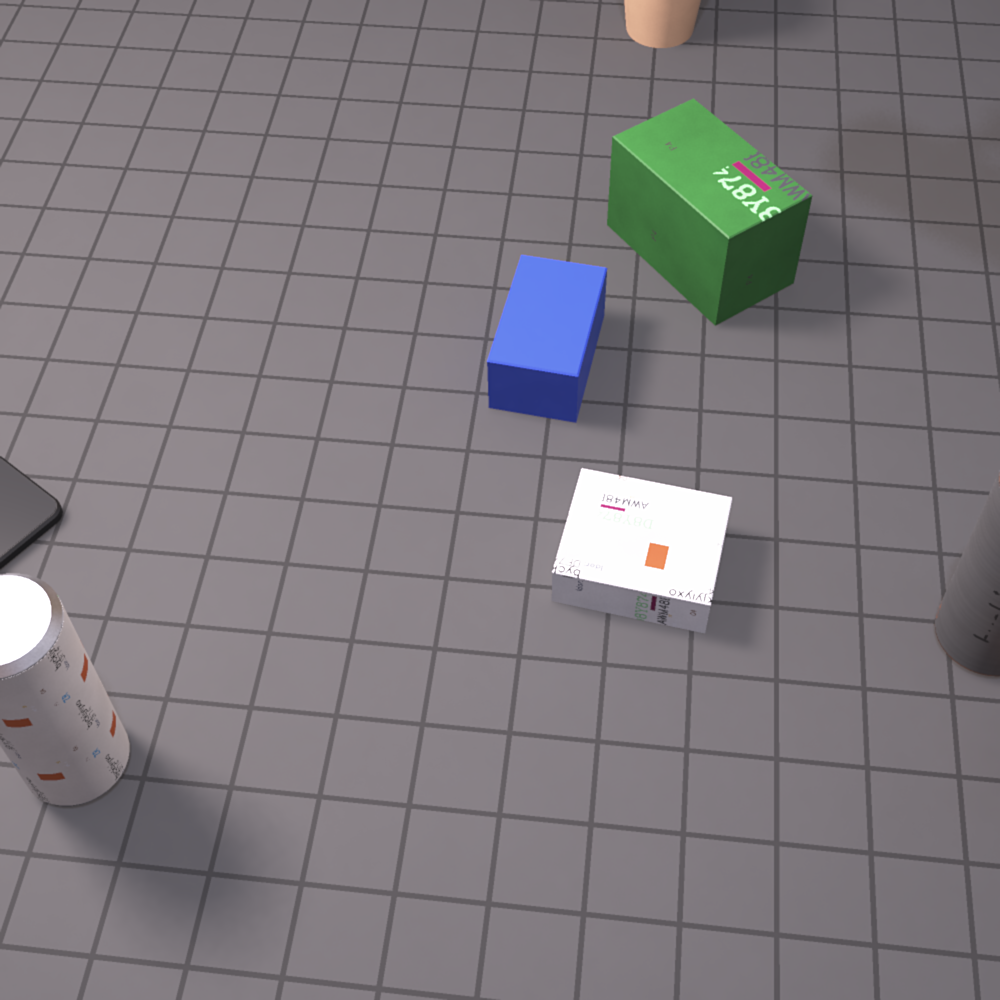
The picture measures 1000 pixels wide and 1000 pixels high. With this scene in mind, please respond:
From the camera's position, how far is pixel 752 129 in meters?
0.98

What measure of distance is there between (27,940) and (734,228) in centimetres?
53.5

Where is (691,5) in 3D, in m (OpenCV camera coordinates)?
(0.139, -0.358, 1.016)

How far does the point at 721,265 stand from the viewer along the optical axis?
0.83m

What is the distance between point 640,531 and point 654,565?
0.02 m

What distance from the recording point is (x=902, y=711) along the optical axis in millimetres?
713

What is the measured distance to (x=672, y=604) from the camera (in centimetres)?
72.7

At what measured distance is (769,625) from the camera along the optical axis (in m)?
0.74

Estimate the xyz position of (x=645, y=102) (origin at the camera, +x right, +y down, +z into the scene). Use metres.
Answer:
(0.104, -0.285, 1.004)

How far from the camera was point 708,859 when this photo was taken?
668 millimetres

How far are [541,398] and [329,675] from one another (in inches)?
8.16

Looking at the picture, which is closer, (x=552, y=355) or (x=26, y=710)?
(x=26, y=710)

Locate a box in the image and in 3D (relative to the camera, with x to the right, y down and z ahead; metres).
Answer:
(706, 210), at (0.122, -0.171, 0.827)

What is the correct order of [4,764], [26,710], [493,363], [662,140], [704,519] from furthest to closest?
[662,140], [493,363], [704,519], [4,764], [26,710]

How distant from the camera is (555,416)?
0.83m

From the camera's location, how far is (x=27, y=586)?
606mm

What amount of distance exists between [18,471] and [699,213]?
42.3 cm

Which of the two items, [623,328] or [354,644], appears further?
[623,328]
